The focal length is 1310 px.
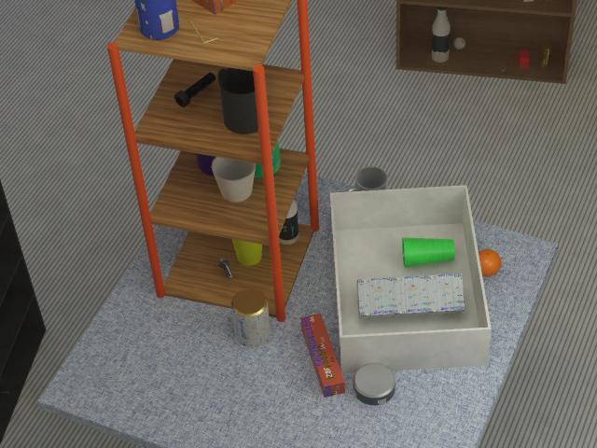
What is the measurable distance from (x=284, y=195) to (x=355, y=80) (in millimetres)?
1894

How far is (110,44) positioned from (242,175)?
49.4cm

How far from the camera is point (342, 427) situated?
8.546ft

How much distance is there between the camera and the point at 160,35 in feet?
7.67

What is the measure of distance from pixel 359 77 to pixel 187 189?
1915 millimetres

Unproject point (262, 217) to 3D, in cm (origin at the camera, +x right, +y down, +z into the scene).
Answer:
(-7.3, -1.4, 267.6)

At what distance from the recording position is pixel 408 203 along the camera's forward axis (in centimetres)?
290.3

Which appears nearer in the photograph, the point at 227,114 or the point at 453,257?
the point at 227,114

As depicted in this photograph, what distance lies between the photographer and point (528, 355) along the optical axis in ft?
12.19

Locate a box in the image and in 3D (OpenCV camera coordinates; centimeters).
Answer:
(323,355), at (5.0, 26.7, 267.9)

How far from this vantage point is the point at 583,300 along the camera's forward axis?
384.0cm

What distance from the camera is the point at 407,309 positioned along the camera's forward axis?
2715mm

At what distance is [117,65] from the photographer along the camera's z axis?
2.37 m

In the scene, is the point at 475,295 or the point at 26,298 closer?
the point at 475,295

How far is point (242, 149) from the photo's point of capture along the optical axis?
2.48 metres

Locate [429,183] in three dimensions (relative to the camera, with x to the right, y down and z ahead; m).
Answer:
(0.418, -0.129, 4.191)

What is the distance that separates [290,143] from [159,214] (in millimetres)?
1690

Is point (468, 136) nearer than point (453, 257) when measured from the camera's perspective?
No
